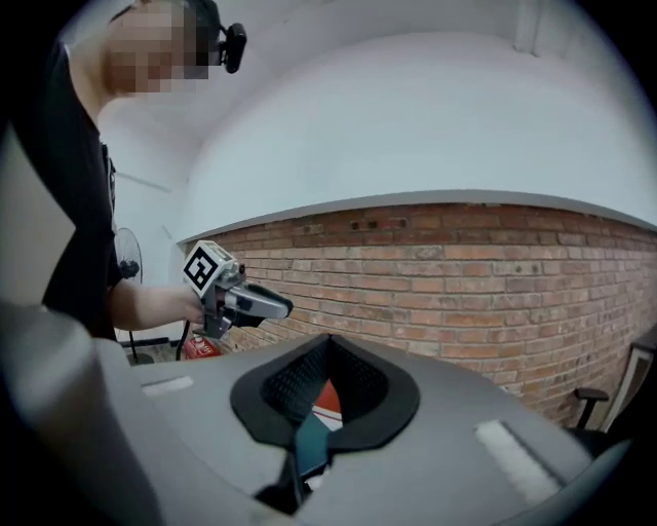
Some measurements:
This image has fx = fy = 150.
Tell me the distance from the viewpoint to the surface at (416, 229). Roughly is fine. About 0.54 m.
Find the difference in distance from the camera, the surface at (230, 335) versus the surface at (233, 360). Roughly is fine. About 0.91 m.
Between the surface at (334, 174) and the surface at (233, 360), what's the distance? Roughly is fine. About 0.62 m.
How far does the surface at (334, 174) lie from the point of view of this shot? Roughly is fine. About 0.55 m.
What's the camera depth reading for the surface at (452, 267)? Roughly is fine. About 0.47 m.
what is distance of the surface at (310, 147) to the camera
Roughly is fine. About 0.61 m.
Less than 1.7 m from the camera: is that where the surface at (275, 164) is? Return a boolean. True
